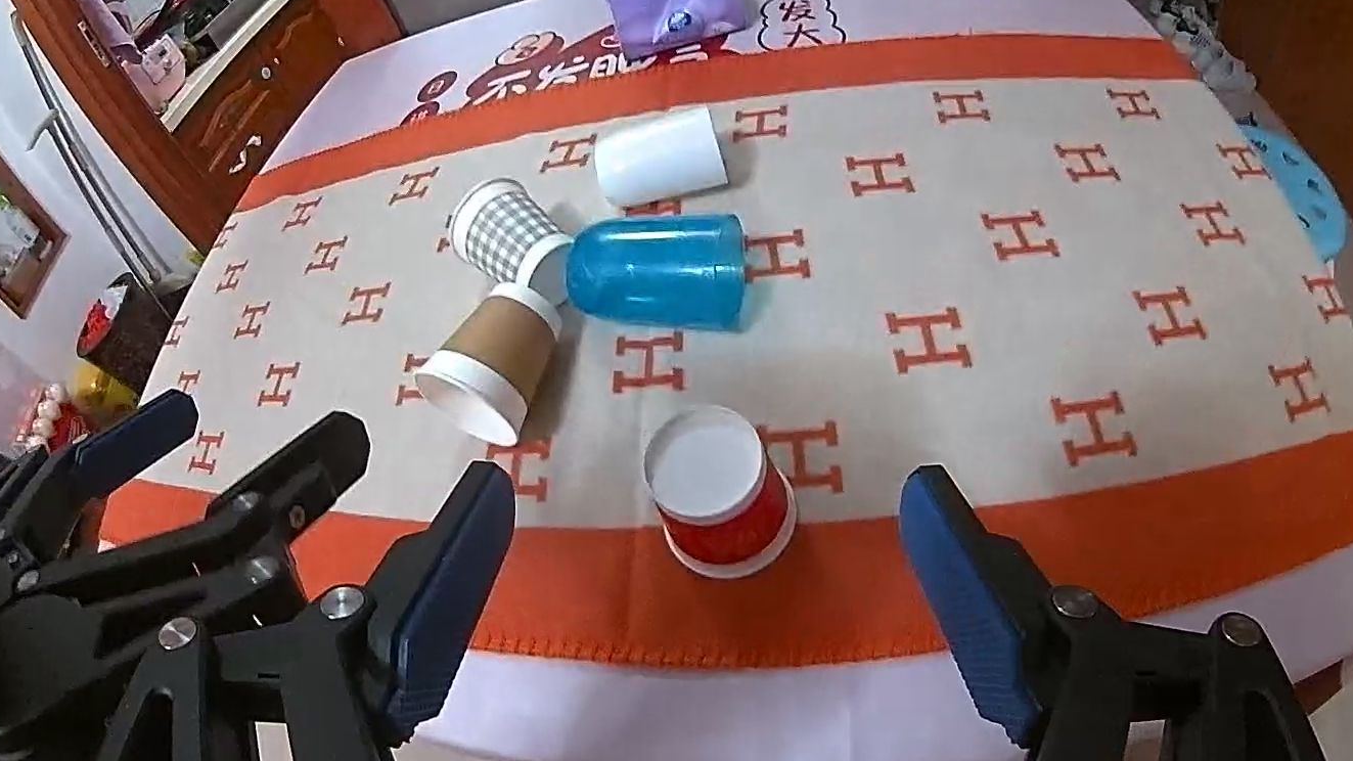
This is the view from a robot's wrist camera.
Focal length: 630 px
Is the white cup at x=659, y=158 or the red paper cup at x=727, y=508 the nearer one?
The red paper cup
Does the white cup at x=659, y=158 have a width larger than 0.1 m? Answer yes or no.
No
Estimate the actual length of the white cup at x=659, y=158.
92 mm
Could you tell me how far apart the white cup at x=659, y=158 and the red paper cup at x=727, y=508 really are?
279 mm
